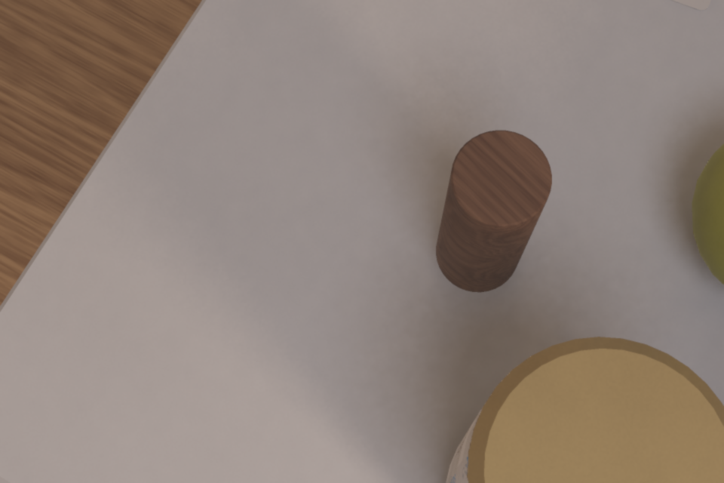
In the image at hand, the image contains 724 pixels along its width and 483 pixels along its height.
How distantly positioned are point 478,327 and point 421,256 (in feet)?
0.107

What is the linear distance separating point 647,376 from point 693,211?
114 millimetres

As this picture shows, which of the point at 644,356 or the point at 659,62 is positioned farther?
the point at 659,62

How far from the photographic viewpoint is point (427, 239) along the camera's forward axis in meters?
0.471

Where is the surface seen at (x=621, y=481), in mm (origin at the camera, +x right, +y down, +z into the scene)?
(68, 63, 340)

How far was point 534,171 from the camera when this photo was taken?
0.386 metres

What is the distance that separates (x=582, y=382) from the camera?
0.347 meters

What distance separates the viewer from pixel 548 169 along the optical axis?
1.268ft

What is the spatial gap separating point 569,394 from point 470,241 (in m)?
0.076

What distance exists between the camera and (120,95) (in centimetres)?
133.9

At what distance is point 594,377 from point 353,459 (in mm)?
128

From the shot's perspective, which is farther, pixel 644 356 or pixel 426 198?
pixel 426 198

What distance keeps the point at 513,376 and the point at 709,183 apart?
0.412ft

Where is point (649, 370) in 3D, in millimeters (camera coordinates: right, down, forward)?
(77, 35, 347)

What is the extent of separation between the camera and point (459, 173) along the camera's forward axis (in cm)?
38.6

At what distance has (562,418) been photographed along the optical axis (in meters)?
0.344

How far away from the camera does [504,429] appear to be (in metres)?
0.343

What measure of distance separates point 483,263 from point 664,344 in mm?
82

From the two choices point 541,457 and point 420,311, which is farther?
point 420,311

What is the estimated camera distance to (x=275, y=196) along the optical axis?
0.476 meters

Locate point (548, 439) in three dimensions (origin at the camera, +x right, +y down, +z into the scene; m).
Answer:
(0.049, 0.052, 0.343)
